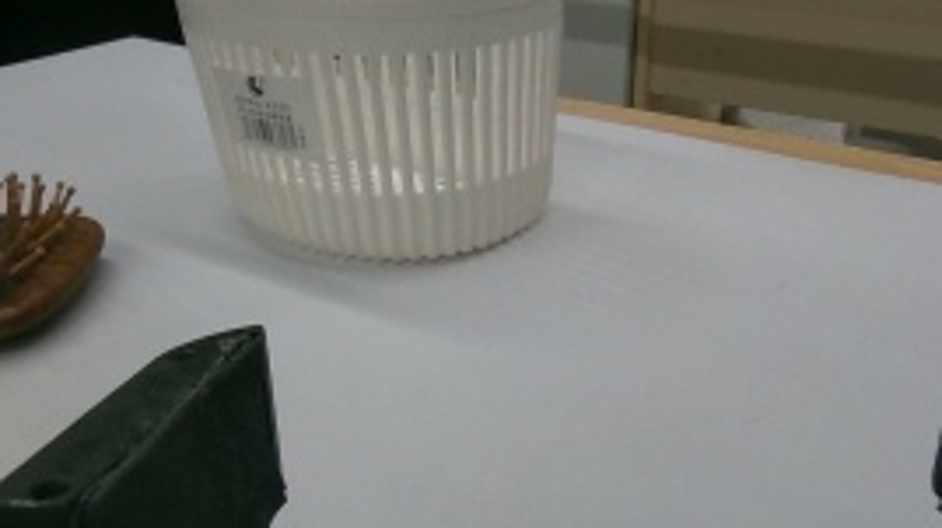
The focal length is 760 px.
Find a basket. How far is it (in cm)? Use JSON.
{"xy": [376, 50], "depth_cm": 25.1}
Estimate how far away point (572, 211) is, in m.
0.346
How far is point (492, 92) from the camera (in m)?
0.274
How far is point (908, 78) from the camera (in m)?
1.309
